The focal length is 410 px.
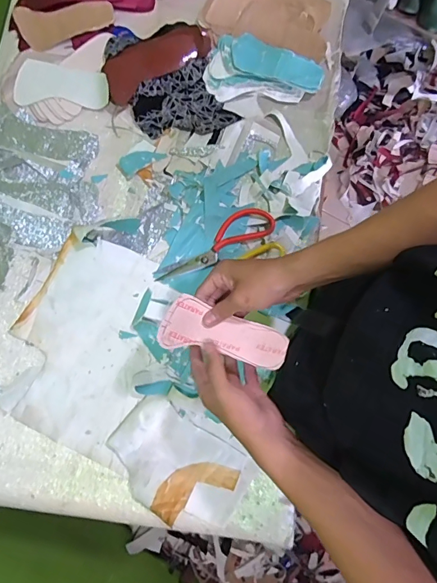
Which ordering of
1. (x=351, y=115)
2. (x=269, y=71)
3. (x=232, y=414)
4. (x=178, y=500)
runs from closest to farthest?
(x=232, y=414) < (x=178, y=500) < (x=269, y=71) < (x=351, y=115)

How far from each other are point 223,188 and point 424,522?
54.4 cm

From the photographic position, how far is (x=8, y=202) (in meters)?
0.659

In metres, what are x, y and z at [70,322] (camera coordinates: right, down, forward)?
(-0.233, 0.049, 0.653)

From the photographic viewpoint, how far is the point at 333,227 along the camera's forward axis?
146.8 centimetres

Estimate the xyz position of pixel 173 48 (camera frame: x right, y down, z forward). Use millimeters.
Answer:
(-77, -416, 692)

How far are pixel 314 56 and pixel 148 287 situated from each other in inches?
20.23

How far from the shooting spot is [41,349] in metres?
0.652

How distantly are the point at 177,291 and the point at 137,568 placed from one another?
32.65 inches

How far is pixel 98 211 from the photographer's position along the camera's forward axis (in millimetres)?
677

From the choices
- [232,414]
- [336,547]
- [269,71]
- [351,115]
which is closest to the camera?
[336,547]

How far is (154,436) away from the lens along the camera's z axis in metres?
0.630

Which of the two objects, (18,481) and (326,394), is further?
(18,481)

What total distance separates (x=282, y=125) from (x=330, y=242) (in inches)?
14.34

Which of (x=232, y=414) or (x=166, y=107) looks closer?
(x=232, y=414)

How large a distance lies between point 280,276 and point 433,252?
6.27 inches

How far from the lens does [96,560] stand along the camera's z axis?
3.273 feet

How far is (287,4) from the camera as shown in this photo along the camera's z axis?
712mm

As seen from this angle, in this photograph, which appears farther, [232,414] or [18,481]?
[18,481]

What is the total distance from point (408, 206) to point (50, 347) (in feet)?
1.797

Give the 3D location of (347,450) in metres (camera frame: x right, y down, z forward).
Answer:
(0.122, 0.149, 0.382)

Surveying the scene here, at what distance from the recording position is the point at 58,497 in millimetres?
610

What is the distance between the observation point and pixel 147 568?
3.598 feet
